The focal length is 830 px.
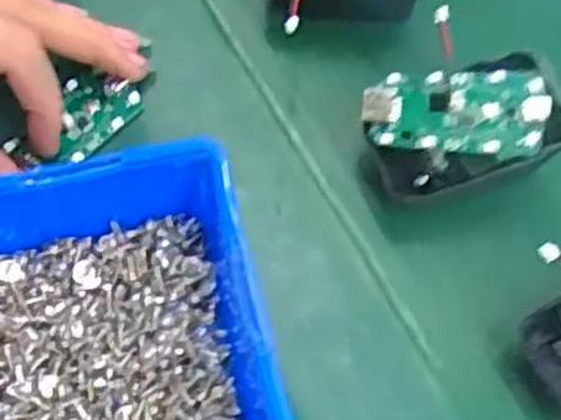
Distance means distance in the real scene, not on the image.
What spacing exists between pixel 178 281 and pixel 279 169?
6.8 cm

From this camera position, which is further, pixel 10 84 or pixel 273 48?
pixel 273 48

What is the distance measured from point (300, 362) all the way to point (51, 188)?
0.353ft

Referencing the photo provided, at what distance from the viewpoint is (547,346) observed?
31.0 cm

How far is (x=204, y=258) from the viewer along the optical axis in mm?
288

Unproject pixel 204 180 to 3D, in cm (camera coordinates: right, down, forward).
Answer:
(-2.6, -1.0, 27.5)

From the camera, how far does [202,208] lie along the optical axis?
283 mm

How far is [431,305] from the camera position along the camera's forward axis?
0.342 m

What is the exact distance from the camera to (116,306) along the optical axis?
0.290 m

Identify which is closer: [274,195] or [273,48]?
[274,195]

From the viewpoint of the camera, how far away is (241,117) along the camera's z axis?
33.6cm

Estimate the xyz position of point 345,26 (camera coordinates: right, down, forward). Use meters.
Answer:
(0.028, -0.081, 0.372)

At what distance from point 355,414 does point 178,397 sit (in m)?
0.062

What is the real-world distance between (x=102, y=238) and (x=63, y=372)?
0.049m

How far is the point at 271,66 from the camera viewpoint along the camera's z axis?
0.390 metres

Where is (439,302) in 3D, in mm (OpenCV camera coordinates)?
(63, 37, 343)

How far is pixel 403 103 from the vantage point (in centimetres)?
32.5

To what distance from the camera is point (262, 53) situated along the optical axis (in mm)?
386

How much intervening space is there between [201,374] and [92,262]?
0.182ft

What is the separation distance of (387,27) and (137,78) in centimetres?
11.4
